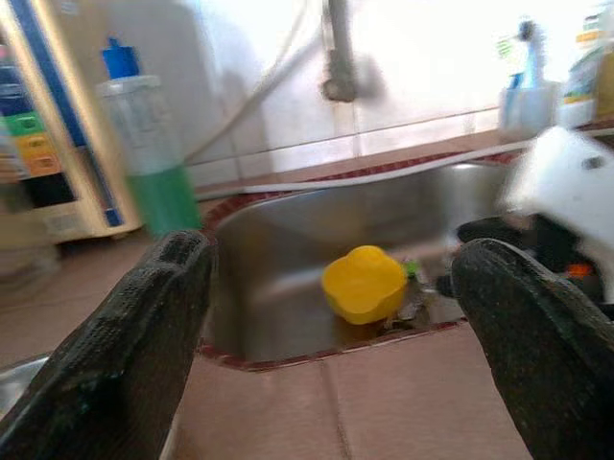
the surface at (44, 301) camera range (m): 0.344
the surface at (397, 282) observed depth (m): 0.469
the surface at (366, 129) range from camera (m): 0.588
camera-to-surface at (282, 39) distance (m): 0.518
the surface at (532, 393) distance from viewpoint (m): 0.071
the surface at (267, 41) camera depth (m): 0.517
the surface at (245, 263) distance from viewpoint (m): 0.496
